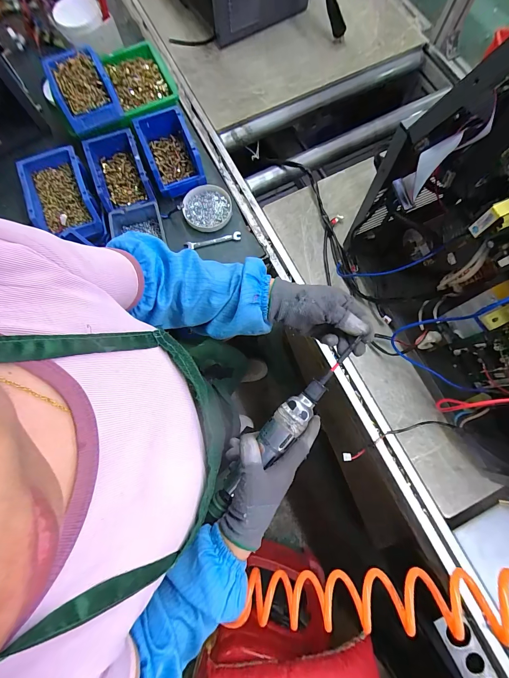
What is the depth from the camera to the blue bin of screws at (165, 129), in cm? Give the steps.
Opposite edges: (152, 113), (184, 196)
Real size parallel to the image plane ≈ 19.2 cm
Size in the image = sqrt((184 - 152)^2 + (196 - 113)^2) = 89 px
Focal length ≈ 300 px
Depth = focal length * real size / size in the image = 300 * 19.2 / 89 = 64.7 cm
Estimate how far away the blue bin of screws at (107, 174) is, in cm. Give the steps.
Opposite edges: (107, 133), (129, 206)
Real size parallel to the image plane ≈ 15.8 cm
Size in the image = sqrt((129 - 107)^2 + (206 - 133)^2) = 76 px
Depth = focal length * real size / size in the image = 300 * 15.8 / 76 = 62.4 cm
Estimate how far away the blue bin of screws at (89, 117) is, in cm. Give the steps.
Opposite edges: (66, 51), (100, 130)
Real size parallel to the image plane ≈ 17.2 cm
Size in the image = sqrt((100 - 66)^2 + (130 - 51)^2) = 86 px
Depth = focal length * real size / size in the image = 300 * 17.2 / 86 = 60.0 cm
